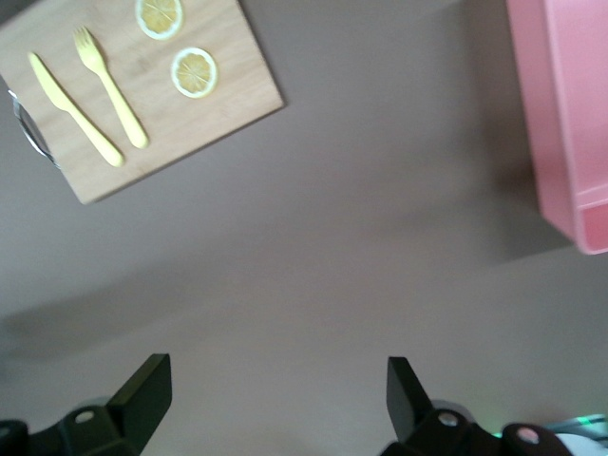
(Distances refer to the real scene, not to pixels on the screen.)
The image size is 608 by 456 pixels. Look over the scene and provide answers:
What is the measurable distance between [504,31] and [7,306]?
0.854 m

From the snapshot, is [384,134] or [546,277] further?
[546,277]

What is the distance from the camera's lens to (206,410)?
0.648 m

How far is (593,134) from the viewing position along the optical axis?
45.1 centimetres

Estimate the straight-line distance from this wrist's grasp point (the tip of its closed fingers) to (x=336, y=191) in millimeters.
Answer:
363

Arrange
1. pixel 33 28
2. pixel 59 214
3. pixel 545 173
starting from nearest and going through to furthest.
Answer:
pixel 545 173 → pixel 33 28 → pixel 59 214

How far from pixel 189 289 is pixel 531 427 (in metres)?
0.538

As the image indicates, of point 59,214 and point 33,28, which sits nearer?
point 33,28

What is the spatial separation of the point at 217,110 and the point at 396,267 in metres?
0.326

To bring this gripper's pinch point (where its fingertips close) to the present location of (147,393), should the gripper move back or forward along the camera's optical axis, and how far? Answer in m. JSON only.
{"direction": "back", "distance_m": 0.036}

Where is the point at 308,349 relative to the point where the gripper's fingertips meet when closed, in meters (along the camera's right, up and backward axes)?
(0.014, -0.131, -0.423)

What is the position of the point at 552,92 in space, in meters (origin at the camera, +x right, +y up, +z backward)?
(0.245, 0.137, -0.363)

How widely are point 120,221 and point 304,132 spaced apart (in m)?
0.310

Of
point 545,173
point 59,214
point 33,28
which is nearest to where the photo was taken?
point 545,173

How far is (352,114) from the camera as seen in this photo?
0.472 metres

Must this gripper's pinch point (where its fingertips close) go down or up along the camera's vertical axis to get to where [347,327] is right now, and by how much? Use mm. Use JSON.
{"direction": "down", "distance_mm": 91}

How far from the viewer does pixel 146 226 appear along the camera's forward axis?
1.809 feet

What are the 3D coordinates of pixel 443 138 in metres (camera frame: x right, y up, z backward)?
(0.175, 0.117, -0.469)

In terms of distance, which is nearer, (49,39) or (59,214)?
(49,39)

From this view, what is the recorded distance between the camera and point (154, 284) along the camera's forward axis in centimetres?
58.1

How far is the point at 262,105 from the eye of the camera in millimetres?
468

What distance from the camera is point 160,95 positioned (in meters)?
0.475

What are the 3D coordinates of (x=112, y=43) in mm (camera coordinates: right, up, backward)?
(-245, 236, -461)

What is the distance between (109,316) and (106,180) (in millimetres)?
236

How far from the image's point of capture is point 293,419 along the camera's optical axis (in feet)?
2.079

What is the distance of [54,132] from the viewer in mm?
504

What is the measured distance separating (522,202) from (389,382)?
0.433m
